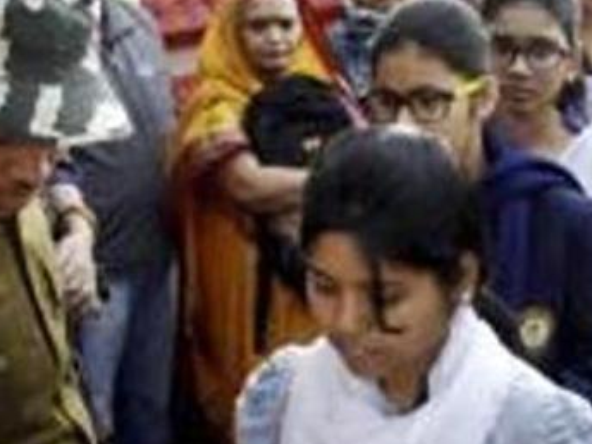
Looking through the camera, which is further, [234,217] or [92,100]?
[234,217]

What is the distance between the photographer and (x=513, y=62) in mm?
3804

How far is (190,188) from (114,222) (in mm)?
255

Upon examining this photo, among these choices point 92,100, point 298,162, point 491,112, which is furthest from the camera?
point 298,162

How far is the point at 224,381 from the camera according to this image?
5.00 m

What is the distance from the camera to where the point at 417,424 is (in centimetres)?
234

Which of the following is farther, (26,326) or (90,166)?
(90,166)

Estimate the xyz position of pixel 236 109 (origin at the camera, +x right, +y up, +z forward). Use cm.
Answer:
(-14, 26, 483)

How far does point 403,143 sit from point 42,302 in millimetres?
545

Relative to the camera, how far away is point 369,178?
7.50ft

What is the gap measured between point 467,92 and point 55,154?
3.28 feet

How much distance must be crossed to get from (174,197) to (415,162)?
9.29 feet

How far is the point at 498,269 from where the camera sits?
11.1ft

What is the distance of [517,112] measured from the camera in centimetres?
387

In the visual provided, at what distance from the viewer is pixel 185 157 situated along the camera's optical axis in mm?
4905

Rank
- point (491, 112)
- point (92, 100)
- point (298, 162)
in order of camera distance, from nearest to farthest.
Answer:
point (92, 100), point (491, 112), point (298, 162)

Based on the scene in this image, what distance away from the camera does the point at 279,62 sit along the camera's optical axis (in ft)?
16.0

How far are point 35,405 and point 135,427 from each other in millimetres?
2810

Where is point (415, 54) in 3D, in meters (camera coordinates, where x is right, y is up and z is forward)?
(0.19, 0.27, 3.33)

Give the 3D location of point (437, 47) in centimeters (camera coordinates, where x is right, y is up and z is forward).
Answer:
(22, 28, 332)

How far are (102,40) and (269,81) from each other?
451mm

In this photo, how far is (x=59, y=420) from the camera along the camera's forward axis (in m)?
2.58

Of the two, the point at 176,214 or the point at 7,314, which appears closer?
the point at 7,314
